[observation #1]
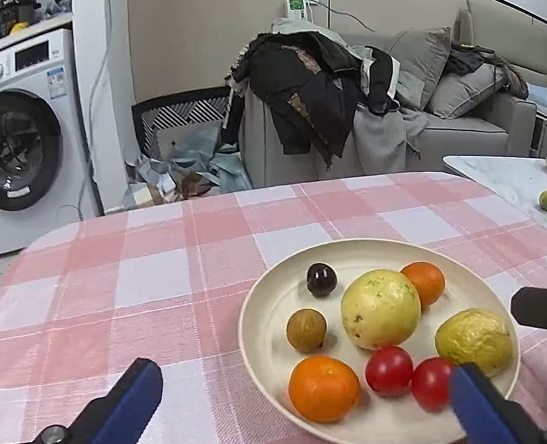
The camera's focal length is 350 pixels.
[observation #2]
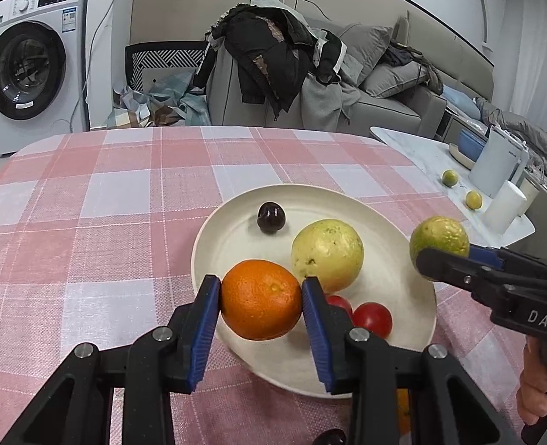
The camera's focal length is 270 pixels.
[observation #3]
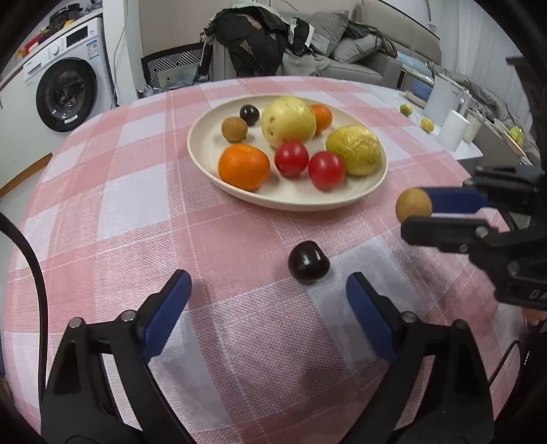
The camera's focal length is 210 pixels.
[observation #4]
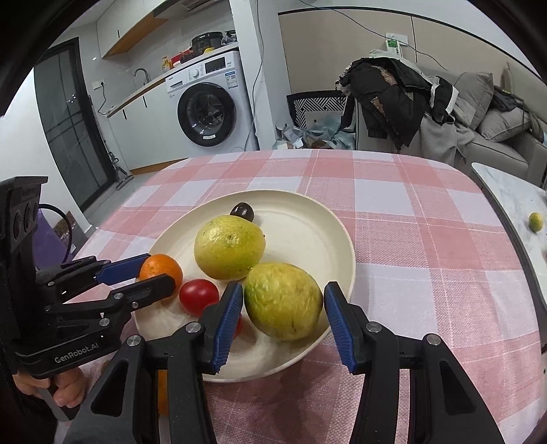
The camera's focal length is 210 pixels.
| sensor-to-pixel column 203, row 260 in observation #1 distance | 13.0 inches. |
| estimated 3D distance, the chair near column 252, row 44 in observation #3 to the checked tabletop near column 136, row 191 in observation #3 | 36.7 inches. |
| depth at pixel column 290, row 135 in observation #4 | 49.3 inches. |
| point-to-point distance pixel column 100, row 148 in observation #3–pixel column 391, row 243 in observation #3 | 14.2 inches. |
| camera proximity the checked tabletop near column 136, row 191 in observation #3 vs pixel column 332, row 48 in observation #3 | The checked tabletop near column 136, row 191 in observation #3. |
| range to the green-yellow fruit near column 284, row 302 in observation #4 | 4.0 inches. |
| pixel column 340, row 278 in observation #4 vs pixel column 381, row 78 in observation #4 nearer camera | Pixel column 340, row 278 in observation #4. |
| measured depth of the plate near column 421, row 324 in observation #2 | 6.9 inches. |
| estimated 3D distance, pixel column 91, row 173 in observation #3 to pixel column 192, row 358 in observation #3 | 9.2 inches. |
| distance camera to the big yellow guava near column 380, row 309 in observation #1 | 7.5 inches. |
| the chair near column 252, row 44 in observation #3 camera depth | 28.4 inches. |
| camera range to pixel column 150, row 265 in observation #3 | 5.0 inches. |
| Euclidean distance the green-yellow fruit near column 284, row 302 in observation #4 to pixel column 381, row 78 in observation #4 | 38.7 inches. |
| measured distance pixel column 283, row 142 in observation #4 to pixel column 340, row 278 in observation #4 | 49.6 inches. |
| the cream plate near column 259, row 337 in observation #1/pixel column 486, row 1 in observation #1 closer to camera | The cream plate near column 259, row 337 in observation #1. |
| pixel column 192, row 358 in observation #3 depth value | 3.7 inches. |
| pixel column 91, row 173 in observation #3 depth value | 7.2 inches. |
